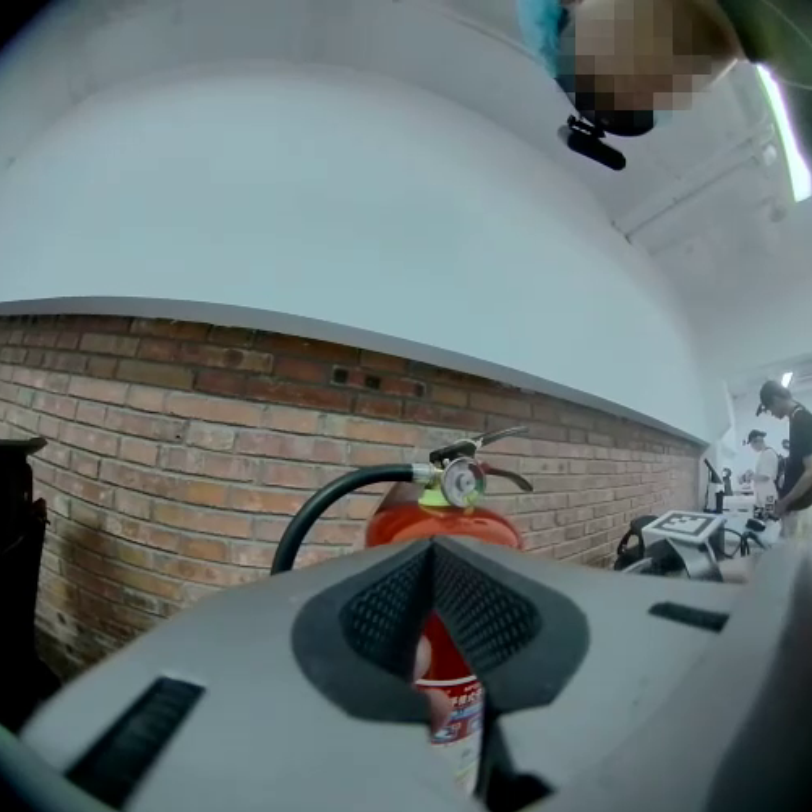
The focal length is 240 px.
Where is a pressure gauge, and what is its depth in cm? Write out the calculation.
Location: (461, 480)
Endpoints: (463, 457), (463, 506)
Apparent size = 506 - 457 = 49 px
Actual size ≈ 3.6 cm
Distance = focal length · actual size / apparent size = 240 · 3.6 / 49 = 17.6 cm
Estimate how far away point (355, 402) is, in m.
0.550
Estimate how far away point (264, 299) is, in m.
0.362
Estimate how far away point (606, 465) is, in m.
0.908
